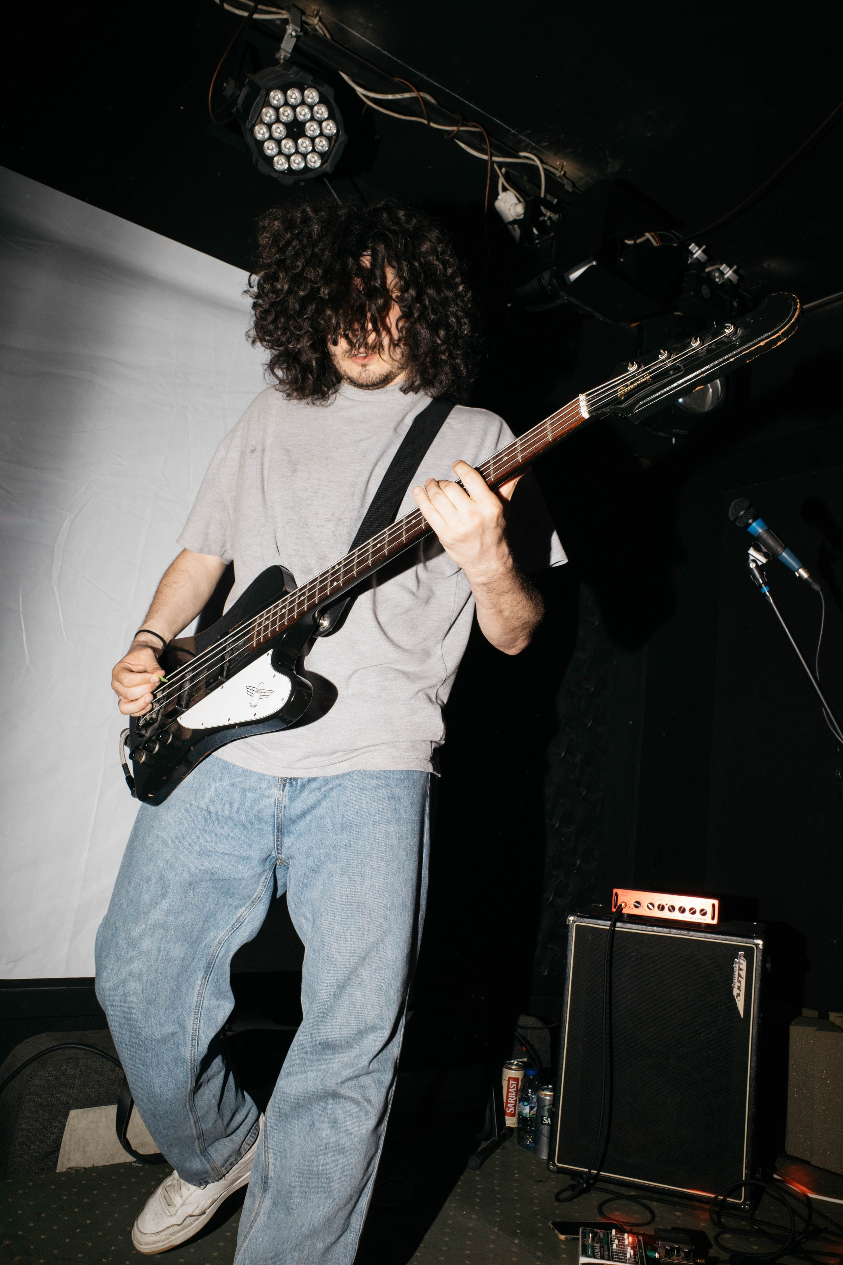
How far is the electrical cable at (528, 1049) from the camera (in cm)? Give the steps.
Opposite edges: (515, 1029), (544, 1072)
Physical span ~ 15.2 cm
Apparent span = sqrt((544 - 515)**2 + (1072 - 1029)**2) = 52 px
Focal length ~ 980 px
Distance = focal length * physical span / apparent span = 980 * 15.2 / 52 = 286.5 cm
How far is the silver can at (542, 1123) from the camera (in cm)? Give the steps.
Opposite edges: (545, 1086), (541, 1158)
Physical span ~ 19.0 cm
Apparent span = sqrt((545 - 541)**2 + (1158 - 1086)**2) = 72 px
Distance = focal length * physical span / apparent span = 980 * 19.0 / 72 = 258.6 cm
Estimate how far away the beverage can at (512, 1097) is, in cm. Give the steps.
Opposite edges: (514, 1059), (510, 1128)
Physical span ~ 19.5 cm
Apparent span = sqrt((514 - 510)**2 + (1128 - 1059)**2) = 69 px
Distance = focal length * physical span / apparent span = 980 * 19.5 / 69 = 277.0 cm
